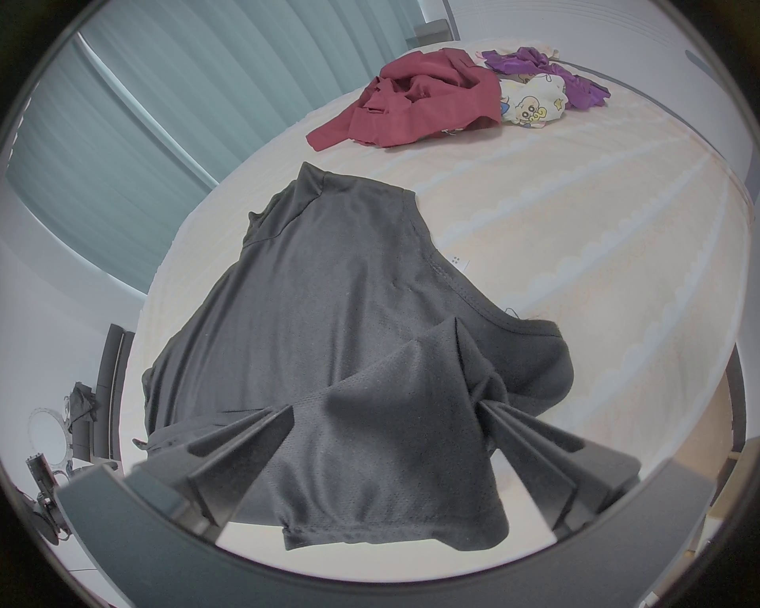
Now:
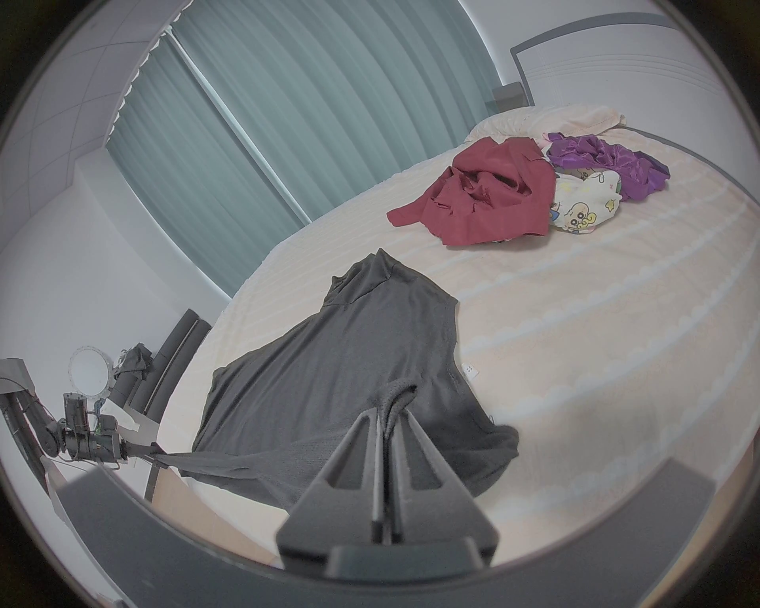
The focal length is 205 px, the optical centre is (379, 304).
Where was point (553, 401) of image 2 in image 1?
[568, 275]
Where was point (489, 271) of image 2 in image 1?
[443, 163]
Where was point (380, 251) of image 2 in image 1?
[304, 165]
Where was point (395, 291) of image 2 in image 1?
[331, 204]
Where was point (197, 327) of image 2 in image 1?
[125, 341]
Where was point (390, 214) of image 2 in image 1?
[310, 136]
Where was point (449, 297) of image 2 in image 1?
[403, 190]
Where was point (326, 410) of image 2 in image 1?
[275, 372]
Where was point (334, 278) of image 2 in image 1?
[251, 215]
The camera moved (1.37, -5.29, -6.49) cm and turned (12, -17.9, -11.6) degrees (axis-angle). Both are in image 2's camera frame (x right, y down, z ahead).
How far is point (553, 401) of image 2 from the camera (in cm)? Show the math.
Match in image 1: (568, 275)
Lens distortion: too large to triangulate
Depth: about 12.9 cm
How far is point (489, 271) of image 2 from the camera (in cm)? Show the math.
Match in image 1: (443, 163)
Lens distortion: too large to triangulate
Depth: about 25.9 cm
